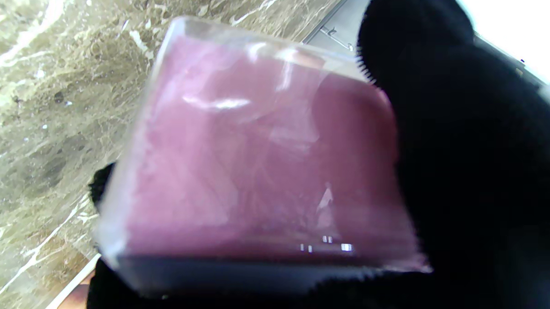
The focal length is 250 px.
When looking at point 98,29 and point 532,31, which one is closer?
point 98,29

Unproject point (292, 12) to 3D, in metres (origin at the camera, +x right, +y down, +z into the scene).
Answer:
(0.032, -0.258, 0.451)

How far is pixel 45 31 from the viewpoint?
13.5cm

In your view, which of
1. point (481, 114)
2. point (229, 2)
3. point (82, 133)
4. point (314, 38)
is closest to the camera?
point (481, 114)

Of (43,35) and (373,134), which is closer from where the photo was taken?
(373,134)

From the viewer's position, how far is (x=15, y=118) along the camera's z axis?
15.3 cm

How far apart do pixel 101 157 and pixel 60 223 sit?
99 mm

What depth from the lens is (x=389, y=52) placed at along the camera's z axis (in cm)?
6.7

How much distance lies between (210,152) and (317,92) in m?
0.039

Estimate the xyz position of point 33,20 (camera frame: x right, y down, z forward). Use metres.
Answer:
(-0.130, -0.072, 0.126)

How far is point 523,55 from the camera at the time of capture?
2.938 ft

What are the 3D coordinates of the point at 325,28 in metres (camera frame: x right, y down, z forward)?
(0.165, -0.416, 0.821)

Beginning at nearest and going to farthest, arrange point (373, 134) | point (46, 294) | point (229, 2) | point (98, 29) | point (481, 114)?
point (481, 114) → point (373, 134) → point (98, 29) → point (229, 2) → point (46, 294)

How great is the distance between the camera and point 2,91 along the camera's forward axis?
13.6cm

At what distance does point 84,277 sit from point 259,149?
572 mm

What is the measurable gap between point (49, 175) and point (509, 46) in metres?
1.295

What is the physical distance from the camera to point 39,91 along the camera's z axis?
15.5 cm

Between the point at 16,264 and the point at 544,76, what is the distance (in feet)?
4.739

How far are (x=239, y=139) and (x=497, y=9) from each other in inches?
48.66

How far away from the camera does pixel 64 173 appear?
0.228m

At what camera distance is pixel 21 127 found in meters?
0.161

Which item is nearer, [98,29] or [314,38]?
[98,29]

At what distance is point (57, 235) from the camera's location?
28.7 centimetres
